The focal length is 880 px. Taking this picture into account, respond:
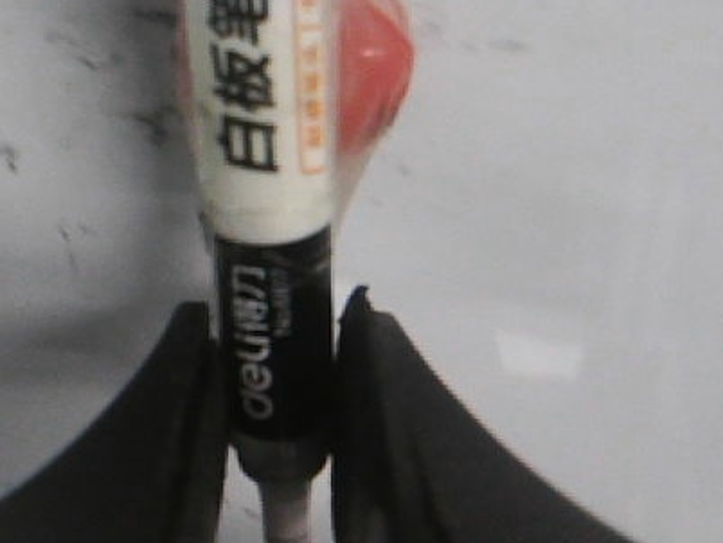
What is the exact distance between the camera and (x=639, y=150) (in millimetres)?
133

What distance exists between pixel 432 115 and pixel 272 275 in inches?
1.52

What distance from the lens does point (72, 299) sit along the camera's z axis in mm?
140

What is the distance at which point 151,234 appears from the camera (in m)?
0.135

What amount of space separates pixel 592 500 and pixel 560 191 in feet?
0.230

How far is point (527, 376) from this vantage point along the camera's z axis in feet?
0.519

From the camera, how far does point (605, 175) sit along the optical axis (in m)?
0.135

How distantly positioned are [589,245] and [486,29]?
41mm

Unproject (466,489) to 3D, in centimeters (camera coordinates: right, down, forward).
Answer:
(0.9, 1.9, 8.0)

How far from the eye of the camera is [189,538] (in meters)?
0.079

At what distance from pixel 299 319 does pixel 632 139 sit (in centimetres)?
5.9

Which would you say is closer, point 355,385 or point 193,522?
point 193,522

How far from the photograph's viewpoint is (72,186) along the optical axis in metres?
0.128

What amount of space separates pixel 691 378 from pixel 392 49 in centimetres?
8.7

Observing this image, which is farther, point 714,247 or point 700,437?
point 700,437

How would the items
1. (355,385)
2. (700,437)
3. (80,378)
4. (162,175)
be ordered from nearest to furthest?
(355,385) < (162,175) < (80,378) < (700,437)

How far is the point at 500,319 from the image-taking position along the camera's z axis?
0.492 feet

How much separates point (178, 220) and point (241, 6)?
54 millimetres

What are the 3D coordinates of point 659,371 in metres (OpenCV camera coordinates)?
(0.051, 0.017, 0.160)

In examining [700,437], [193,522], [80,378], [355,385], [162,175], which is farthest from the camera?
[700,437]

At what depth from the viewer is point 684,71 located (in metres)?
0.126

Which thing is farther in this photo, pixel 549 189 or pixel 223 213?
pixel 549 189

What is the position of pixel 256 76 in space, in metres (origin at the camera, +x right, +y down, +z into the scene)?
(-0.011, -0.020, 0.090)
